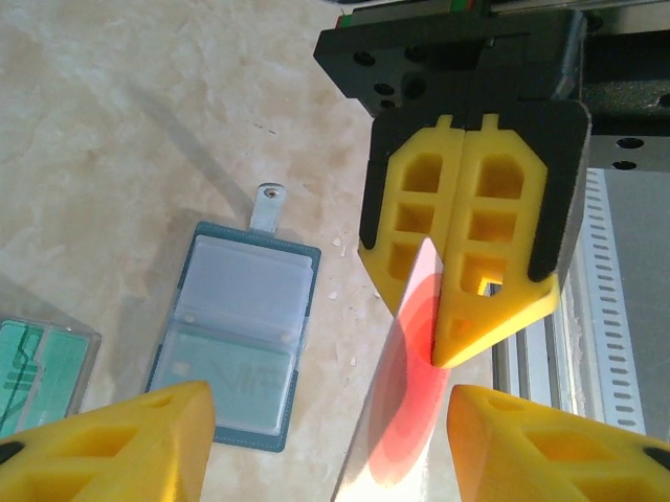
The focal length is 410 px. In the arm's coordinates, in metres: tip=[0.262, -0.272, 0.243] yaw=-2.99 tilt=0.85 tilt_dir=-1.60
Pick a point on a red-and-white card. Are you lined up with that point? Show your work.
Red-and-white card: pixel (406, 417)
Spot straight below the gripper: (331, 404)
Offset right in the image ≈ 0.020 m
Offset up in the image ≈ -0.003 m
Image right, in the arm's axes = (cos(yaw), sin(yaw)) = (cos(-2.99), sin(-2.99)) = (-0.989, -0.151)
Image up, in the arm's axes = (-sin(yaw), cos(yaw)) = (0.151, -0.989)
Move = offset right × image right + offset up × image up = 0.020 × (-0.989, -0.151) + (-0.003) × (0.151, -0.989) = (-0.020, 0.000) m
Target = tip + move = (0.262, -0.272) + (-0.020, 0.000) = (0.242, -0.272) m
Distance to move = √((-0.020)² + 0.000²) = 0.02000 m
Lined up (within 0.02 m)? 0.02000 ≥ 0.02, so no
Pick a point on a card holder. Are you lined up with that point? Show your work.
Card holder: pixel (236, 335)
Spot straight below the gripper: (331, 404)
Offset right in the image ≈ -0.028 m
Offset up in the image ≈ 0.055 m
Image right, in the arm's axes = (cos(yaw), sin(yaw)) = (cos(-2.99), sin(-2.99)) = (-0.989, -0.151)
Image up, in the arm's axes = (-sin(yaw), cos(yaw)) = (0.151, -0.989)
Move = offset right × image right + offset up × image up = -0.028 × (-0.989, -0.151) + 0.055 × (0.151, -0.989) = (0.036, -0.050) m
Target = tip + move = (0.262, -0.272) + (0.036, -0.050) = (0.298, -0.322) m
Distance to move = √(0.036² + (-0.050)²) = 0.062 m
Lined up (within 0.02 m)? 0.062 ≥ 0.02, so no
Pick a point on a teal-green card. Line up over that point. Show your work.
Teal-green card: pixel (37, 366)
Spot straight below the gripper: (331, 404)
Offset right in the image ≈ -0.148 m
Offset up in the image ≈ 0.026 m
Image right, in the arm's axes = (cos(yaw), sin(yaw)) = (cos(-2.99), sin(-2.99)) = (-0.989, -0.151)
Image up, in the arm's axes = (-sin(yaw), cos(yaw)) = (0.151, -0.989)
Move = offset right × image right + offset up × image up = -0.148 × (-0.989, -0.151) + 0.026 × (0.151, -0.989) = (0.150, -0.003) m
Target = tip + move = (0.262, -0.272) + (0.150, -0.003) = (0.412, -0.275) m
Distance to move = √(0.150² + (-0.003)²) = 0.150 m
Lined up already (within 0.02 m)? 0.150 ≥ 0.02, so no
